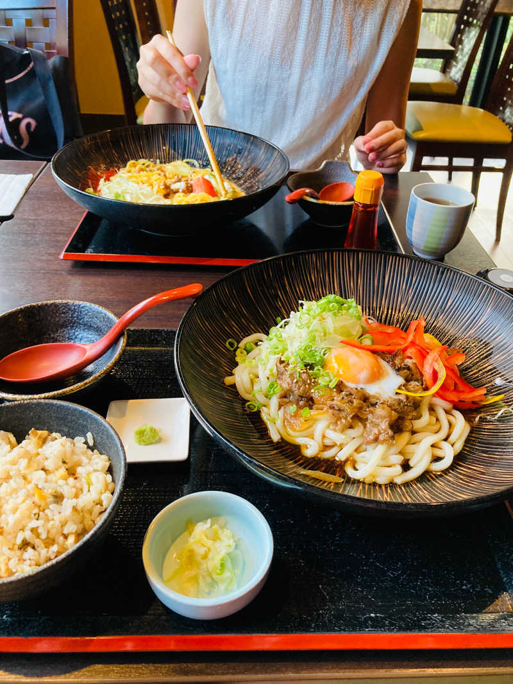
- How wide is the wooden chopsticks located at [202, 129] where the fingers would close on it (m)?
- about 0.008 metres
- Quick one: is the white small bowl located at [235, 522] under 0.2 metres wide?
- yes
- Distance of the white small bowl located at [235, 522] from the lens (m)?
- about 0.502 metres
